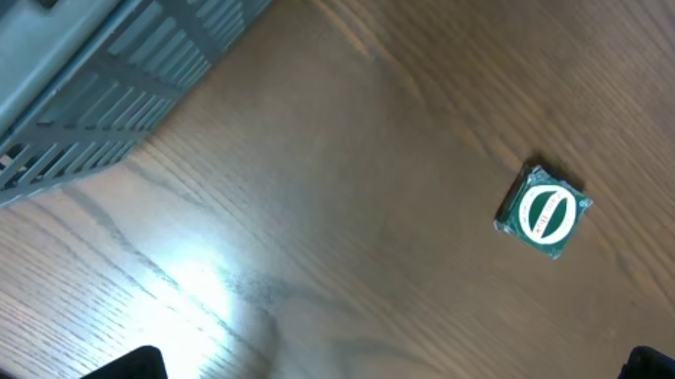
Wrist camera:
camera to point (319, 301) distance pls
Give it in cm.
41.2
camera to point (58, 223) distance pls
Give it in cm.
39.2
camera to point (462, 198) distance pls
Give it in cm.
41.8
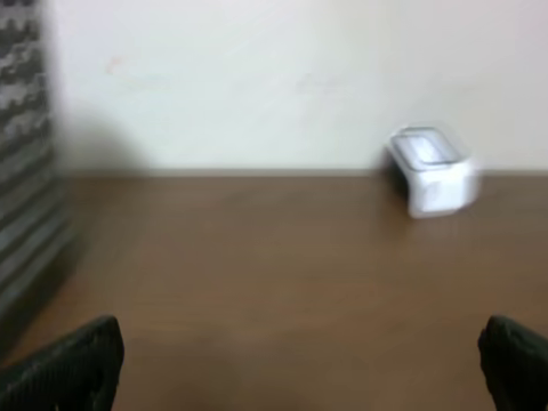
camera to point (37, 138) distance pls
Give it in cm.
31.8
camera to point (397, 228) distance pls
Give it in cm.
47.3
camera to point (195, 289) distance pls
Give it in cm.
37.5
